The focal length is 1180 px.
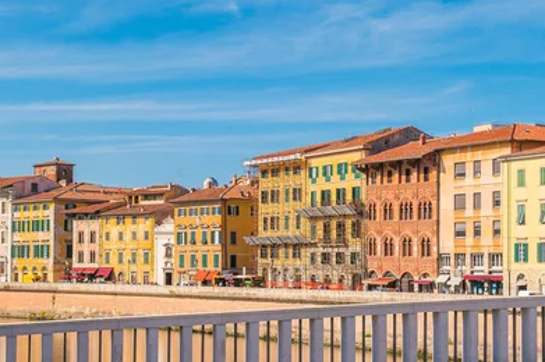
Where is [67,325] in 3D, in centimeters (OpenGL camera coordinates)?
(-232, -163, -1331)

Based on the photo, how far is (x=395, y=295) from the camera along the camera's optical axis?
215 ft

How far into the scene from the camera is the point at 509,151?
241ft

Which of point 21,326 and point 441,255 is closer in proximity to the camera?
point 21,326

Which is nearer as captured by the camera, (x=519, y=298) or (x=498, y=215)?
(x=519, y=298)

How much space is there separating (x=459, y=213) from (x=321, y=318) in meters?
64.1

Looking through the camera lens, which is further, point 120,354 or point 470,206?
point 470,206

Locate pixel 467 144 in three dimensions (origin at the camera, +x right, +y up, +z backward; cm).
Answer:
(1259, 238, -7600)

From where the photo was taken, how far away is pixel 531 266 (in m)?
70.2

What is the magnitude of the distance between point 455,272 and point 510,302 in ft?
206

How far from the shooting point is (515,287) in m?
71.3

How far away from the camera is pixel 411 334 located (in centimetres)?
1491

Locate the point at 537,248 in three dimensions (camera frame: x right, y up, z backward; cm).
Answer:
(1574, -402, -6981)

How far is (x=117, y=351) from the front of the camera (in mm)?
13580

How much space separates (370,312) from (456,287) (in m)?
63.0

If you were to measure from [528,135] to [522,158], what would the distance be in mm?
3233

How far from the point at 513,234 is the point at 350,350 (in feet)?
192

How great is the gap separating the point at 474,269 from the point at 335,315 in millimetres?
62811

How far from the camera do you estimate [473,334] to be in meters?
15.3

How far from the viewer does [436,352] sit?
15039 millimetres

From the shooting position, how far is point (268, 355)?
58.3 ft
